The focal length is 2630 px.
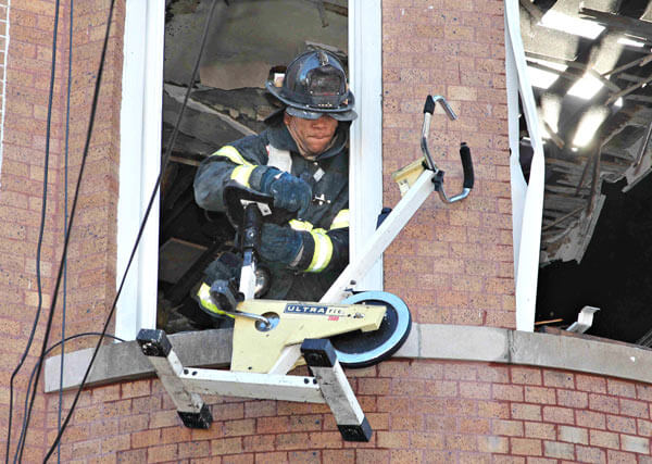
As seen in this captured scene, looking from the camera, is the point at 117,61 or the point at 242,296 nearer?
the point at 242,296

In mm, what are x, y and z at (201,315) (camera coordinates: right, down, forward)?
(-982, 660, 20781)

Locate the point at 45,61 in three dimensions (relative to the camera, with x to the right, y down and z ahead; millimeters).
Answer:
(-1800, -1093, 16875)

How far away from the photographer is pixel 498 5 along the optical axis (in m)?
16.6

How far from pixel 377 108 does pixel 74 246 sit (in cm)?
202

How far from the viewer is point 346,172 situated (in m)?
16.6

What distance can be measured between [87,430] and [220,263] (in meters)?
1.61

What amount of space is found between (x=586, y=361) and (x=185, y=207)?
682 cm

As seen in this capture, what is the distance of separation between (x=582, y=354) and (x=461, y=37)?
254 cm

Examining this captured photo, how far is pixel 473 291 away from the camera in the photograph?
15.0 metres

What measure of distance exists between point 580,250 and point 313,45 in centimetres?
510

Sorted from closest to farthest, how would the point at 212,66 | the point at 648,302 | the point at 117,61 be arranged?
the point at 117,61, the point at 212,66, the point at 648,302

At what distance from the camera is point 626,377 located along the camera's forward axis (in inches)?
584

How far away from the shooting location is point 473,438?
14.2 meters

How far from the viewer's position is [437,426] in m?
14.2

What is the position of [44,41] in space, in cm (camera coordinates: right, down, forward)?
(-182, -123, 1697)

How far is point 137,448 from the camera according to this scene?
1459 cm

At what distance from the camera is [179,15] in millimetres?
19484

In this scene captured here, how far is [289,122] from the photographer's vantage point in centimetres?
1647

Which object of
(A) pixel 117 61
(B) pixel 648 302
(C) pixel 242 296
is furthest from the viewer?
(B) pixel 648 302

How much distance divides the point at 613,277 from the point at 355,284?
10207 mm

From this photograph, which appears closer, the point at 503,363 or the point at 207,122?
the point at 503,363

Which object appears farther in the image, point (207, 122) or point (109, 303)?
point (207, 122)
